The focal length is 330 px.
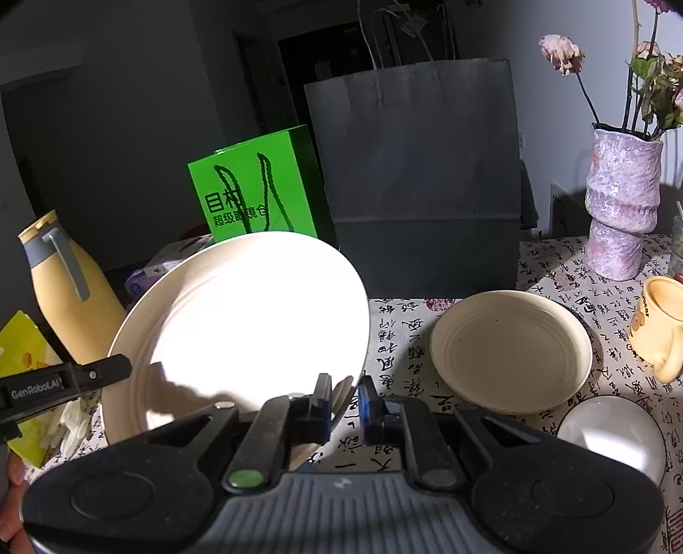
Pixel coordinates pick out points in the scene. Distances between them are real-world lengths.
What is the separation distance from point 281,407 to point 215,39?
3.31 m

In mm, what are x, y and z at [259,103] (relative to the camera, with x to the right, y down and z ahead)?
(-919, -1987, 3289)

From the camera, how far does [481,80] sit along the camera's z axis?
307 millimetres

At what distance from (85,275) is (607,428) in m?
0.71

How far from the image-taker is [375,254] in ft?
1.57

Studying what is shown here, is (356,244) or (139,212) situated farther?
(139,212)

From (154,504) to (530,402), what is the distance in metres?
0.36

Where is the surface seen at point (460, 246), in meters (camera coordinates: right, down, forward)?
(0.162, -0.043, 0.429)

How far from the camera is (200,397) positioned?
18.8 centimetres

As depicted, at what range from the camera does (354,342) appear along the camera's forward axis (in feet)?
0.53

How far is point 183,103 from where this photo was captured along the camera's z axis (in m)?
2.29

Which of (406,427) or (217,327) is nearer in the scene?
(406,427)

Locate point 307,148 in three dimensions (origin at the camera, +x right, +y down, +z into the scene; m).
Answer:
(-0.049, -0.188, 0.454)

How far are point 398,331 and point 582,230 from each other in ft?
3.54

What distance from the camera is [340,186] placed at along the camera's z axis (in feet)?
1.45

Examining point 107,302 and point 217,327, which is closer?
point 217,327

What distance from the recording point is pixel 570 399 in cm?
27.7

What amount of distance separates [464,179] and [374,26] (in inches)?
149.77

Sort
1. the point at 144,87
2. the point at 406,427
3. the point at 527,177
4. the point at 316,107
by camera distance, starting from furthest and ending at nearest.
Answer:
1. the point at 144,87
2. the point at 527,177
3. the point at 316,107
4. the point at 406,427

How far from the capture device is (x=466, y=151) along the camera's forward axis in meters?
0.36

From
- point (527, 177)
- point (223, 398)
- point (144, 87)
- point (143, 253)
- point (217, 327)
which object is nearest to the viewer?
point (223, 398)

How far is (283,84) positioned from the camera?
394.9cm

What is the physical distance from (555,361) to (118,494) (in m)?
0.42
